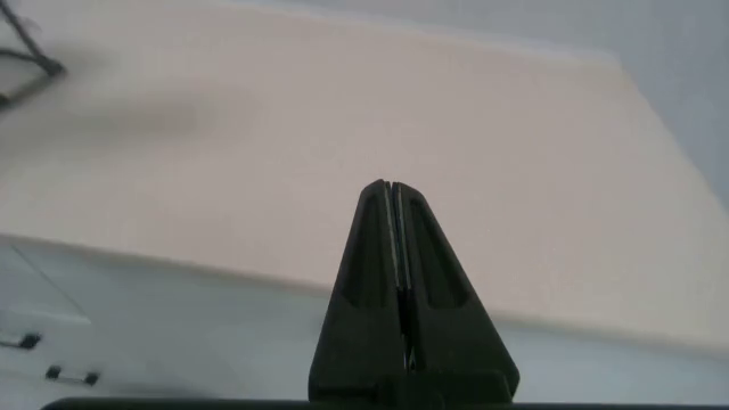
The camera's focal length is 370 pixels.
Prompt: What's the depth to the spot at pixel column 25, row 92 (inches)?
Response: 17.4

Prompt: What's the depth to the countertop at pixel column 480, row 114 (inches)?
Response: 19.7

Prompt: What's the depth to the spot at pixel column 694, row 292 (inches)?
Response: 13.8

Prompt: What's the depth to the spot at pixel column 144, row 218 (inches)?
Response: 13.7

